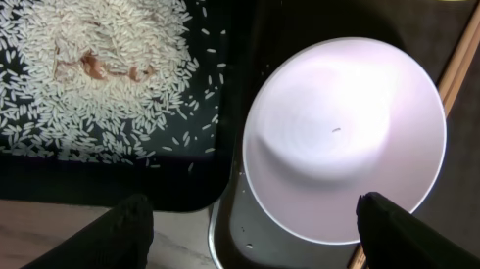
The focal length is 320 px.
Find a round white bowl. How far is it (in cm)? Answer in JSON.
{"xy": [345, 129], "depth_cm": 22.3}
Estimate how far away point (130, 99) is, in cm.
20.3
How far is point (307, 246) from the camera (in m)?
0.236
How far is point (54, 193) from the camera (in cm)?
17.6
